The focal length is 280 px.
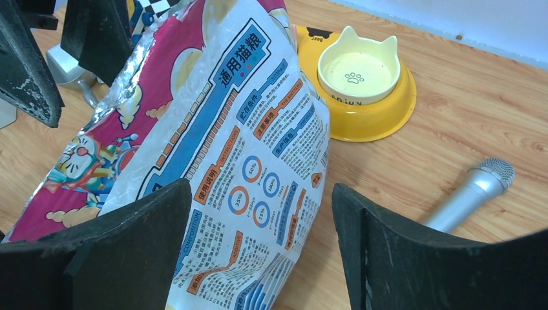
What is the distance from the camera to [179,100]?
0.180m

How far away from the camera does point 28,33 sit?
124mm

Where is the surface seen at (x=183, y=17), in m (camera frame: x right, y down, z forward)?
(-0.053, -0.083, 0.167)

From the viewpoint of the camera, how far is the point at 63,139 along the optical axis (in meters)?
0.516

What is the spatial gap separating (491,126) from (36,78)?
0.551 metres

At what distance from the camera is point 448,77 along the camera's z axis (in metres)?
0.479

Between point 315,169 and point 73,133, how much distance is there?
47.5cm

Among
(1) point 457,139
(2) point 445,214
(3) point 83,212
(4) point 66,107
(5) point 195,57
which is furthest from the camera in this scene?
(4) point 66,107

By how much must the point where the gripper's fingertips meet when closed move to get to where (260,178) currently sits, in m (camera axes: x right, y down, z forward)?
(-0.004, 0.005, 0.105)

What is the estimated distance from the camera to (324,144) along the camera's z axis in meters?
0.315

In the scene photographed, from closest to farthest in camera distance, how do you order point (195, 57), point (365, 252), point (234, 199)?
1. point (365, 252)
2. point (195, 57)
3. point (234, 199)

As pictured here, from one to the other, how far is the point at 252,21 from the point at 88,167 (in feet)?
0.510

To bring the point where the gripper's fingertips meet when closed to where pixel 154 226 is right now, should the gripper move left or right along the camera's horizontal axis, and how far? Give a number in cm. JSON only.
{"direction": "left", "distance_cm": 3.8}

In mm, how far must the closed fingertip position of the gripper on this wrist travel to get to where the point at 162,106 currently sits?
80

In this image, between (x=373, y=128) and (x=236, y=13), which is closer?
(x=236, y=13)

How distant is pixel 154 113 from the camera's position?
0.168m

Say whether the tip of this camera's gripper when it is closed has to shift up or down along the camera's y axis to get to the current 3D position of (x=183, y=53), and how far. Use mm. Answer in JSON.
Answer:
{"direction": "up", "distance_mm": 82}

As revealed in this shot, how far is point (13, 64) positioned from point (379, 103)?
0.413m

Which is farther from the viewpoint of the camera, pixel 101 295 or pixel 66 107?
pixel 66 107

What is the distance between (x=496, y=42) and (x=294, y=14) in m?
0.385

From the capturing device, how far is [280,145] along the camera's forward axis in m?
0.269

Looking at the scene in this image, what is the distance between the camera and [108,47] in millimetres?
181

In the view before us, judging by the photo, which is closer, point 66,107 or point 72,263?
point 72,263

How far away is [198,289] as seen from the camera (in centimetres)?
22.1

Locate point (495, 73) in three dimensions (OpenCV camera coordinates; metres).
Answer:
(0.386, -0.138, 0.473)

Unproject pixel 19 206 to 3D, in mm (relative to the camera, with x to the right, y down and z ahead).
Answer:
(-431, 90, 470)

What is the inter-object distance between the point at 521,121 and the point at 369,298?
50.7 centimetres
